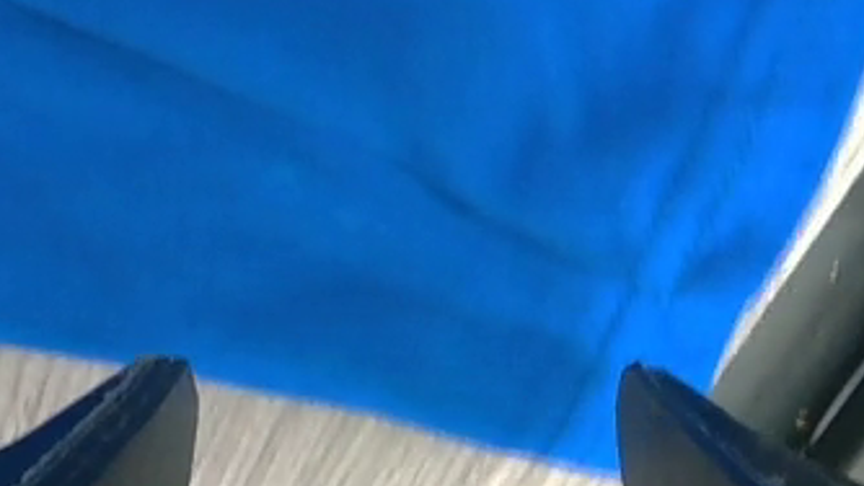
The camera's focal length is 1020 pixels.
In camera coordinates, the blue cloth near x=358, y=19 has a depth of 5.7 inches.
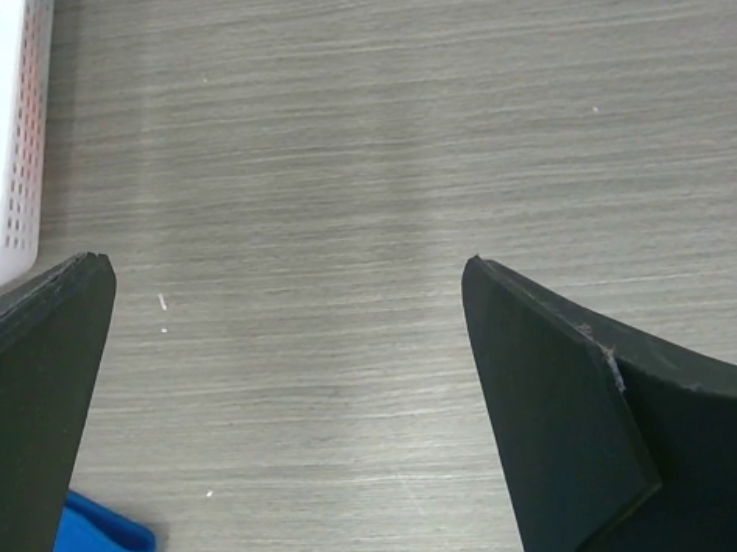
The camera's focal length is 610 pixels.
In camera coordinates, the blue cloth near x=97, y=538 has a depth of 14.0 inches.
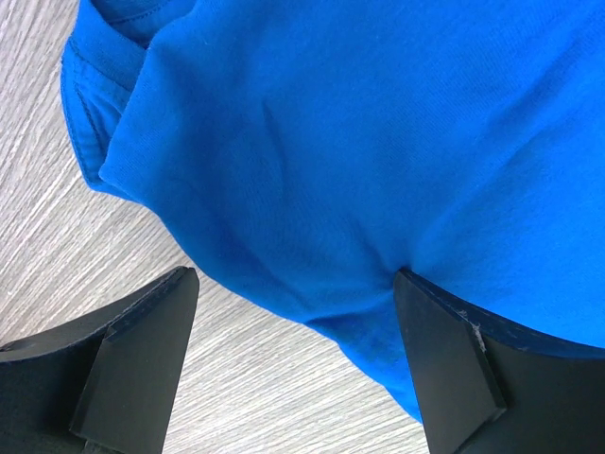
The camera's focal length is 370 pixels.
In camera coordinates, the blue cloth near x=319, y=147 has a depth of 5.1 inches.
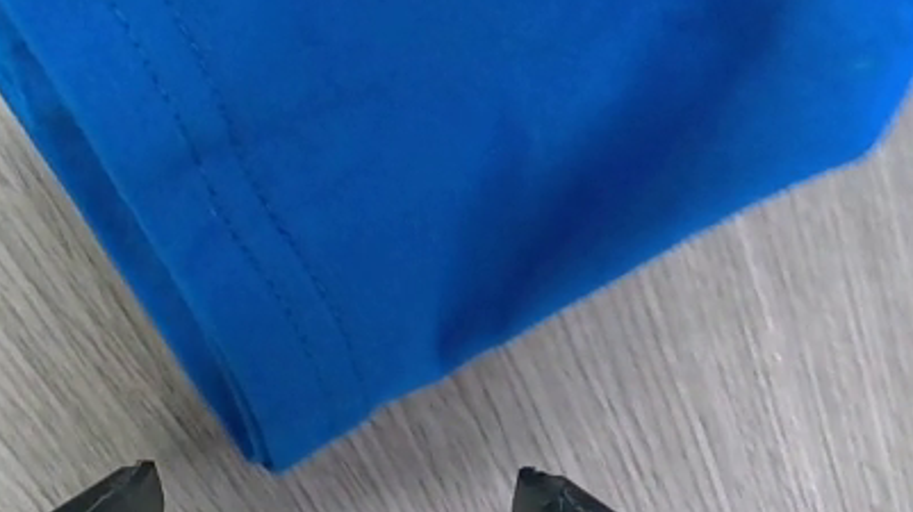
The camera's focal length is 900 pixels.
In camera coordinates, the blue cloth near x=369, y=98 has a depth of 5.4 inches.
